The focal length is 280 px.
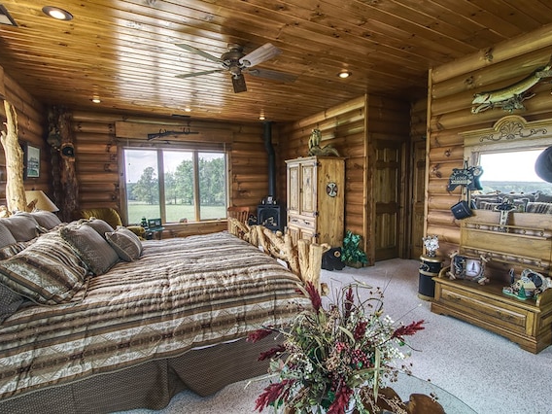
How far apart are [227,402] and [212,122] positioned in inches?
223

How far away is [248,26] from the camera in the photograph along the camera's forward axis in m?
2.52

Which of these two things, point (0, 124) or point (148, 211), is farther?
point (148, 211)

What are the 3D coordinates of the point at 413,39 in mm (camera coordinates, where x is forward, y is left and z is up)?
(2697, -1345, 1638)

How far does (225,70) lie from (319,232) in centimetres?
300

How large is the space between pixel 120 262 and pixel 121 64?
2330 mm

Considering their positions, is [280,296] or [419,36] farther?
[419,36]

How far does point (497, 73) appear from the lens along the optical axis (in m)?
2.82

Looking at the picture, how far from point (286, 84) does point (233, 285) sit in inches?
122

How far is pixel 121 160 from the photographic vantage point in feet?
18.9

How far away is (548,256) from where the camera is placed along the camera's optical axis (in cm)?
246

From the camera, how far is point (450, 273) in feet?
9.99

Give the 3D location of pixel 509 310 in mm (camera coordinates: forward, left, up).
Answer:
(2443, -2091, -925)

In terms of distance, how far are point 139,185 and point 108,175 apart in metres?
0.58

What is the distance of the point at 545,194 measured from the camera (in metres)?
2.49

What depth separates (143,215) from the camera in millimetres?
6037

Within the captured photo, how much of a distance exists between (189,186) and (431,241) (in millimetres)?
4990

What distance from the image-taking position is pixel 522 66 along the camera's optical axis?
2.64 m

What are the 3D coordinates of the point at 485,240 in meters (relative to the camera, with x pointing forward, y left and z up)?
(2.87, -2.20, -0.35)

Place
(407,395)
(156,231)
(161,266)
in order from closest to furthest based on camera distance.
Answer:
(407,395)
(161,266)
(156,231)

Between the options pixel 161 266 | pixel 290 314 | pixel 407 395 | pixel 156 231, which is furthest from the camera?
pixel 156 231

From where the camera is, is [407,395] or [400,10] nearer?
[407,395]

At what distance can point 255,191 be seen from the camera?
6943mm
